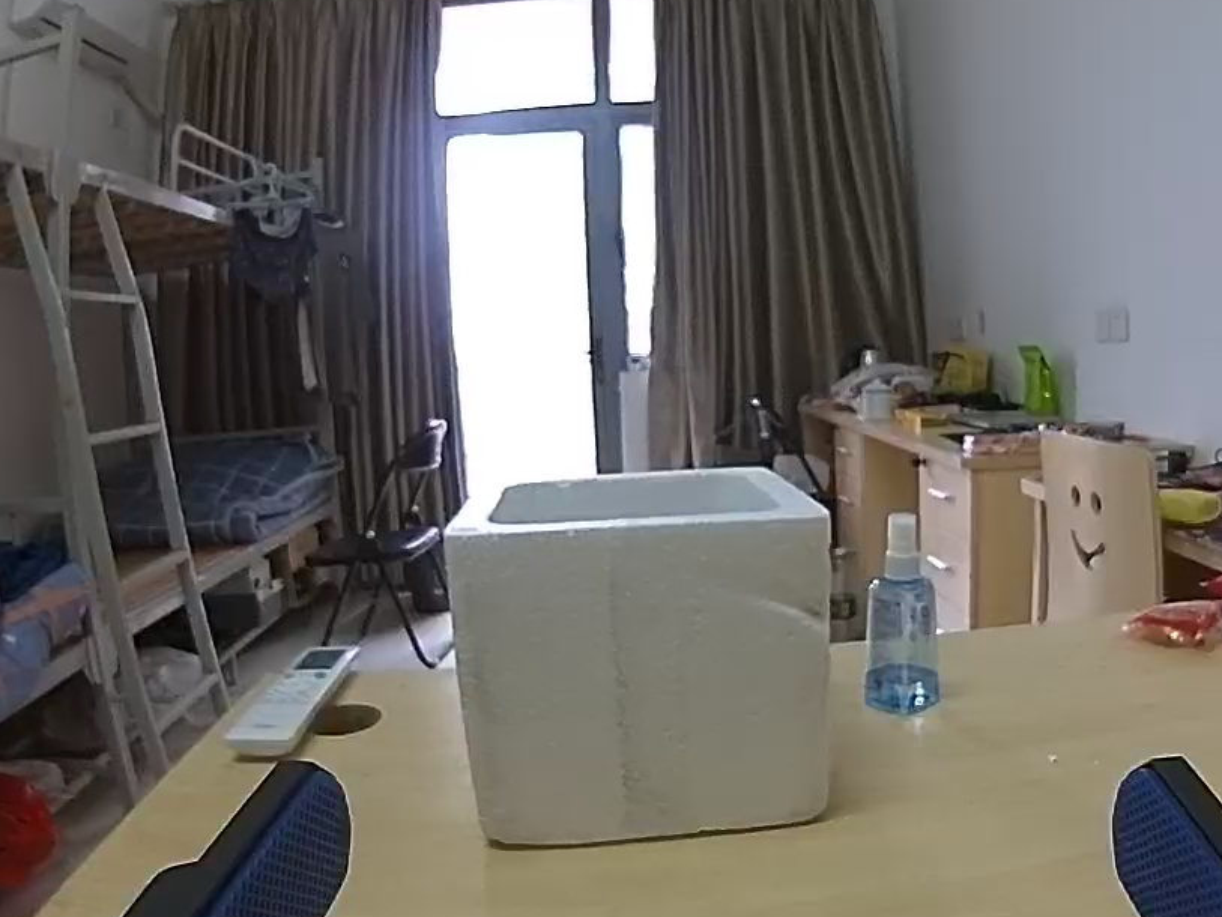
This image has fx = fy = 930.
Operator: Is the white foam box located at (645, 653) broader than 400 millimetres? Reply YES or NO.
Robot: NO
Operator: Is the remote positioned on the right or on the left of the small blue spray bottle, as seen in the image?
Robot: left
Operator: The remote is the target. Which way does the white foam box located at (645, 653) have to move in the image to reach it, right or left?
Robot: left
